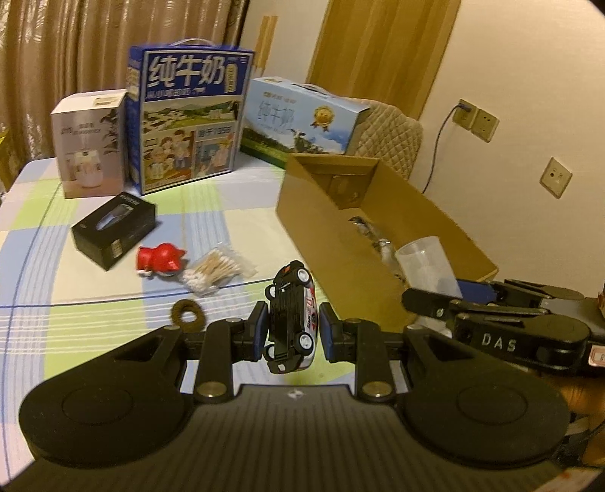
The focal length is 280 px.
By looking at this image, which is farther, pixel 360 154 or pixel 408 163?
pixel 408 163

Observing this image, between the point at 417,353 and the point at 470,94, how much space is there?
3.332ft

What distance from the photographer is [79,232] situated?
32.6 centimetres

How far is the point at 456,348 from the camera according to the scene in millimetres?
74

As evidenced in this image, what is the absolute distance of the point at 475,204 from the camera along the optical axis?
809mm

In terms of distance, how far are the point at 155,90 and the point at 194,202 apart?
0.23 metres

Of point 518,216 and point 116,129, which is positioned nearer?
point 116,129

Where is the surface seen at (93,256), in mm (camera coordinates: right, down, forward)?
(-294, 23, 337)

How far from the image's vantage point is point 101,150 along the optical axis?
400 mm

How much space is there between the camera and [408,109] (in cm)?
89.8

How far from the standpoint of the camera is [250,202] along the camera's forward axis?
1.841 feet

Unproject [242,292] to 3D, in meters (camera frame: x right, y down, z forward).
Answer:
(-0.075, 0.074, 0.392)

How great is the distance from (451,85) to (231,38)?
3.492ft

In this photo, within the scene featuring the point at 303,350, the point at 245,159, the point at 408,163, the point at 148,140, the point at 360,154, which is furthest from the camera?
the point at 408,163

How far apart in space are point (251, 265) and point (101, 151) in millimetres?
342

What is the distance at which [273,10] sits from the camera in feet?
2.72

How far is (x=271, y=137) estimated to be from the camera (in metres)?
0.67

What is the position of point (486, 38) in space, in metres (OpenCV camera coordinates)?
(0.646, -0.681, 0.601)

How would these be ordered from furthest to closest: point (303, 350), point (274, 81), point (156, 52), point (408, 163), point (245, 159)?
point (408, 163) → point (245, 159) → point (274, 81) → point (156, 52) → point (303, 350)

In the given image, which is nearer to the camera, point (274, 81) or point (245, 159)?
point (274, 81)

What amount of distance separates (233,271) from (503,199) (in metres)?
0.83

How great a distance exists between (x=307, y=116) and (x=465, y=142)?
59.3 centimetres

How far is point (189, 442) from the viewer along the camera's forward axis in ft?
0.14
